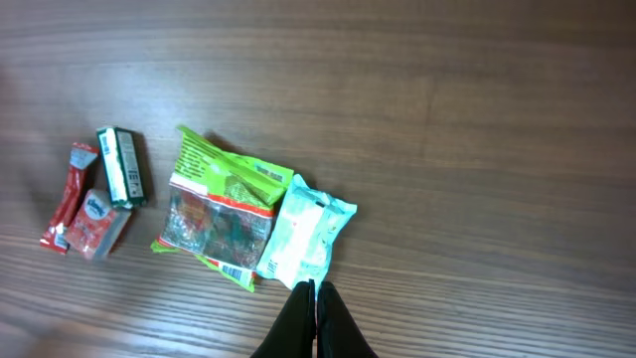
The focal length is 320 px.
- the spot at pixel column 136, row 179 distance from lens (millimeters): 397
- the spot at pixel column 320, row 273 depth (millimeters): 355
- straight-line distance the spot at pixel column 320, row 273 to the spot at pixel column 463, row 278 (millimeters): 159
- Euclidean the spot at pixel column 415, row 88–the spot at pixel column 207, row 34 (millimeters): 264
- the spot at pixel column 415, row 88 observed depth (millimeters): 364
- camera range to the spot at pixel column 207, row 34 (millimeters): 402
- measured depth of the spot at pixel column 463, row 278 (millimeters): 355
